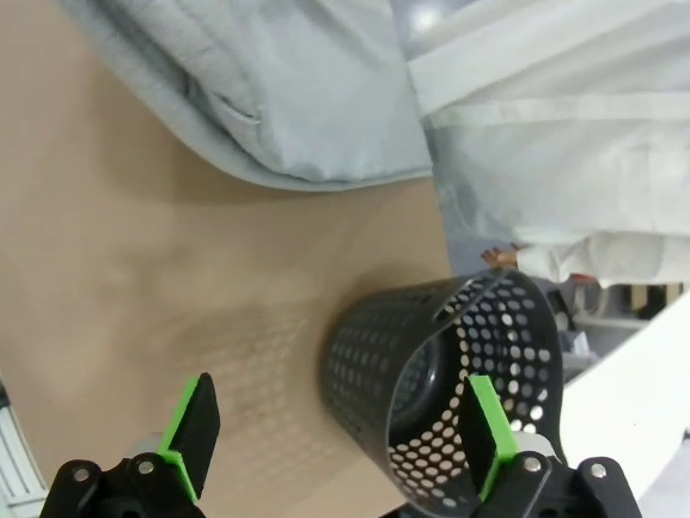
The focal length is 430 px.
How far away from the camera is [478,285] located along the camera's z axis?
14.25 inches

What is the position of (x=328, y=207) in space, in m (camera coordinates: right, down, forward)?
(-0.020, -0.063, 0.526)

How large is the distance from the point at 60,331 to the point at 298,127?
0.341 metres

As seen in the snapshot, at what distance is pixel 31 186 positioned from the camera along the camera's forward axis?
370 mm

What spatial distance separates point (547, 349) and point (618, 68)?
1.106 ft

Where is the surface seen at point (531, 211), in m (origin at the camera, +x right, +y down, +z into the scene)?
(0.264, -0.069, 0.574)

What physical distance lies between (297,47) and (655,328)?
1132mm

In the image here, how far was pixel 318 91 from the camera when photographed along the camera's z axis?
0.489 m

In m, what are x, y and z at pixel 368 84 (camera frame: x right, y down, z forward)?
(0.031, -0.231, 0.542)

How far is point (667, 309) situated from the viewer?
102.1 centimetres

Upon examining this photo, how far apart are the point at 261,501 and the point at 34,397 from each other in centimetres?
30.0

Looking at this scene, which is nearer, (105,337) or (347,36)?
(105,337)

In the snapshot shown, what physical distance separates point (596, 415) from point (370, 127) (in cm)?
79.8

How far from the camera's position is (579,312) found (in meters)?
2.143

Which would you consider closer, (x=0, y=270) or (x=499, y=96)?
(x=0, y=270)

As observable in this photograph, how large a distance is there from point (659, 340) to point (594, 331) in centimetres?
135.0

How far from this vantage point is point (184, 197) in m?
0.448

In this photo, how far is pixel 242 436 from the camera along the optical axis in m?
0.470

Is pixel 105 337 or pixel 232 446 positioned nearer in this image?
pixel 105 337

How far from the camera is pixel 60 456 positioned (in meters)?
0.373

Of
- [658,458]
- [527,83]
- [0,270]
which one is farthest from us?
[658,458]

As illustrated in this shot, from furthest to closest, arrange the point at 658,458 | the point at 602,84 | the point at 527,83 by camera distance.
the point at 658,458 → the point at 527,83 → the point at 602,84

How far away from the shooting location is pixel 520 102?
19.57 inches
